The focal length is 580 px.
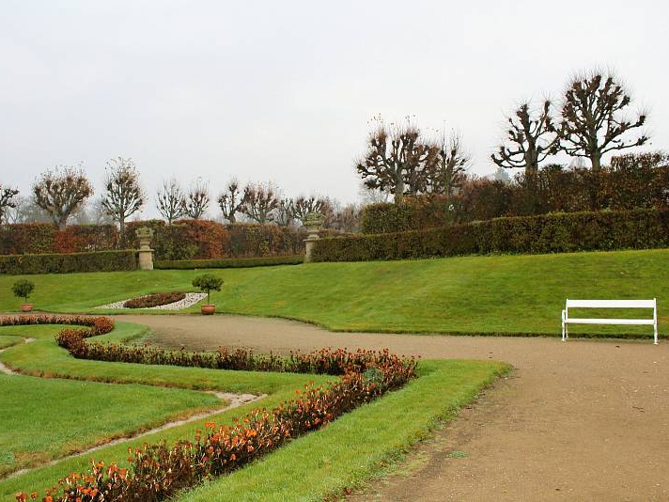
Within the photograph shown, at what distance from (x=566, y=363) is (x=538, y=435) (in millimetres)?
4829

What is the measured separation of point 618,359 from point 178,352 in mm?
8892

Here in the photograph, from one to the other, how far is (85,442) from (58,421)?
1028 millimetres

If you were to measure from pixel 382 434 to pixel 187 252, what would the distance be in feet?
137

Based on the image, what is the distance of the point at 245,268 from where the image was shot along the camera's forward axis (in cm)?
3900

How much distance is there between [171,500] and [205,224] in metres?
43.7

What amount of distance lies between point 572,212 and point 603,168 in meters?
4.56

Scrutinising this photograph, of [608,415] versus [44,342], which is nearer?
[608,415]

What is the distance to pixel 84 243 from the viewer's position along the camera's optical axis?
4698cm

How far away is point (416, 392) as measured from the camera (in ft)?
27.0

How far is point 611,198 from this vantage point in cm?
2597

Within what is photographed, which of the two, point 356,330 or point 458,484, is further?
point 356,330

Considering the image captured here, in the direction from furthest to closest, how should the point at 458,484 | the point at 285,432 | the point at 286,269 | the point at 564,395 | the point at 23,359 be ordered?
1. the point at 286,269
2. the point at 23,359
3. the point at 564,395
4. the point at 285,432
5. the point at 458,484

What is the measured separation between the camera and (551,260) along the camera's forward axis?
20617 millimetres

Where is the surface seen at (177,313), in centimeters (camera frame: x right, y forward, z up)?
(-696, 2555, -277)

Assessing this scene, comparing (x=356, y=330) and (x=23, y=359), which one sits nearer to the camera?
(x=23, y=359)

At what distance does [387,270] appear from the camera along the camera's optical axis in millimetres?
26813

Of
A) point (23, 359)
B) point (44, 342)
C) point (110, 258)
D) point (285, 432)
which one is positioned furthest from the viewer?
point (110, 258)

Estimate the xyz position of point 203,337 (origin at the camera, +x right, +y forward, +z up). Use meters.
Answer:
(-3.72, 16.39, -2.46)

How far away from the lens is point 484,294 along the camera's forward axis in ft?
62.0

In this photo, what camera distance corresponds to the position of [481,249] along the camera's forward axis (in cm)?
2584

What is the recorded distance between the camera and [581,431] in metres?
6.33

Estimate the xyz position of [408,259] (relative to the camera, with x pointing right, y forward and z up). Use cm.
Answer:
(369, 2923, -45)
